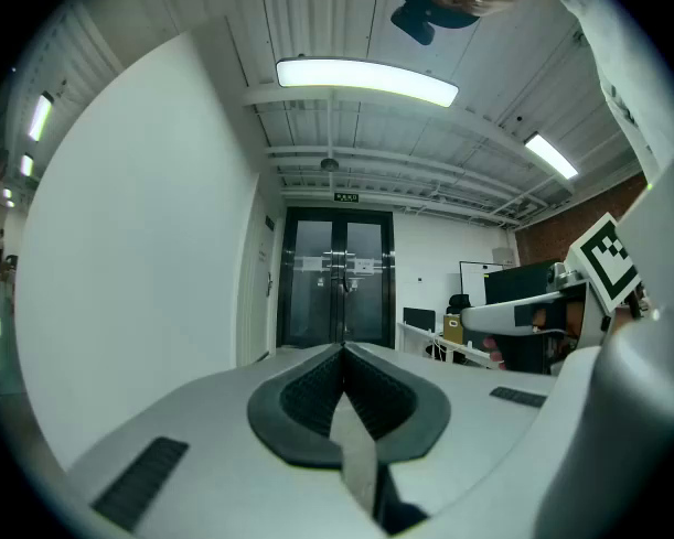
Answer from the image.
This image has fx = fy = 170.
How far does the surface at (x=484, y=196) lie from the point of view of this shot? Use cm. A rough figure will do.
about 224 centimetres
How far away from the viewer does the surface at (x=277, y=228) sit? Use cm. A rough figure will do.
about 242 centimetres
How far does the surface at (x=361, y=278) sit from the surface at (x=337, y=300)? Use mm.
about 546 millimetres
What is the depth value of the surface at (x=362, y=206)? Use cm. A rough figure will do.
about 287 centimetres
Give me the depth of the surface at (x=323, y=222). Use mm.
about 2894 millimetres
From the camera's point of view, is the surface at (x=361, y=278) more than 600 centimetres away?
no
